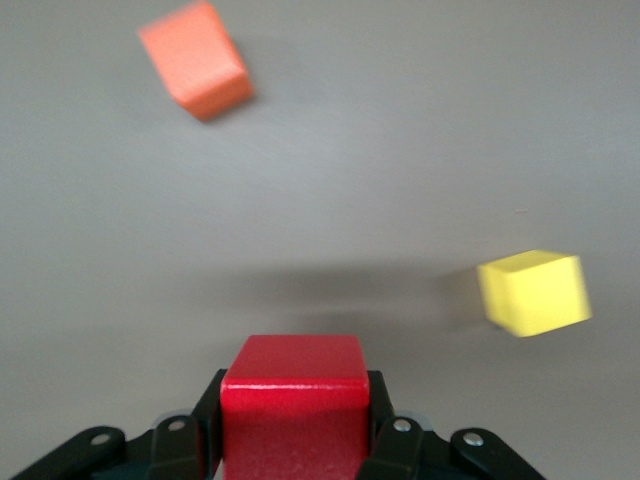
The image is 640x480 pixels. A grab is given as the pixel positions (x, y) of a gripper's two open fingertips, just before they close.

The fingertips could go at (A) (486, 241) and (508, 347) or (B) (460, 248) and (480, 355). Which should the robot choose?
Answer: A

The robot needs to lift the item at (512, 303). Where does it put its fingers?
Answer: [[512, 238], [532, 337]]

